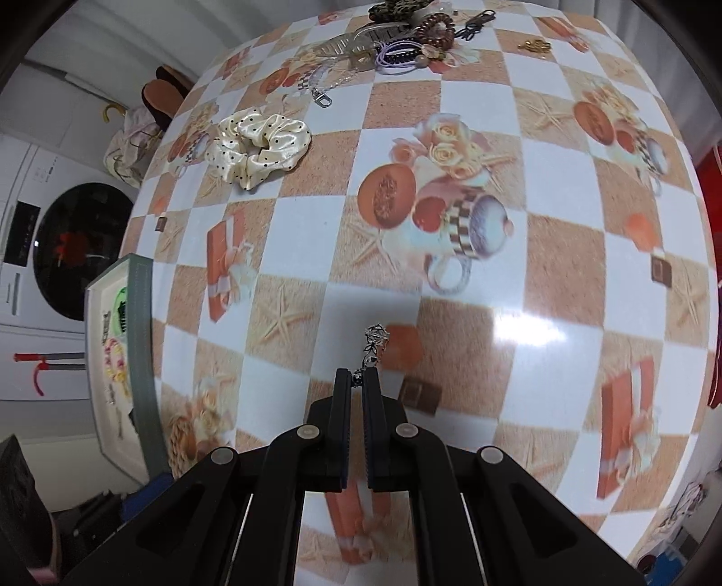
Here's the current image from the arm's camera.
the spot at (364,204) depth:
18.9 centimetres
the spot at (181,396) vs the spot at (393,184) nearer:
The spot at (393,184)
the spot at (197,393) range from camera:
23.0 centimetres
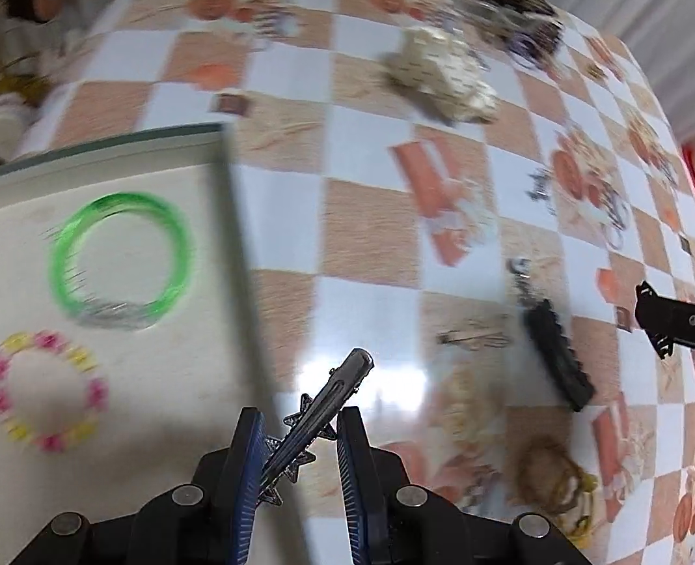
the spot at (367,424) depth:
20.9 centimetres
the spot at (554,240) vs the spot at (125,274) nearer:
The spot at (125,274)
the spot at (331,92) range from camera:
27.8 centimetres
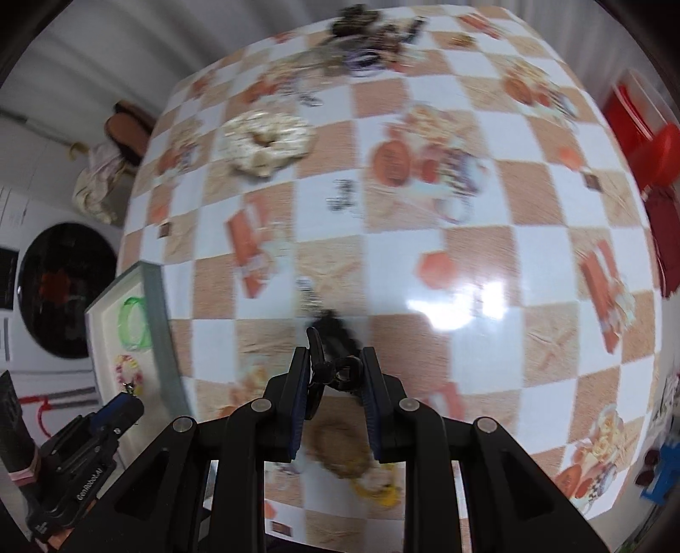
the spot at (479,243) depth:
18.6 centimetres
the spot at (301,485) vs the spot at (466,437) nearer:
The spot at (466,437)
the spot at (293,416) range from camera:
7.2 centimetres
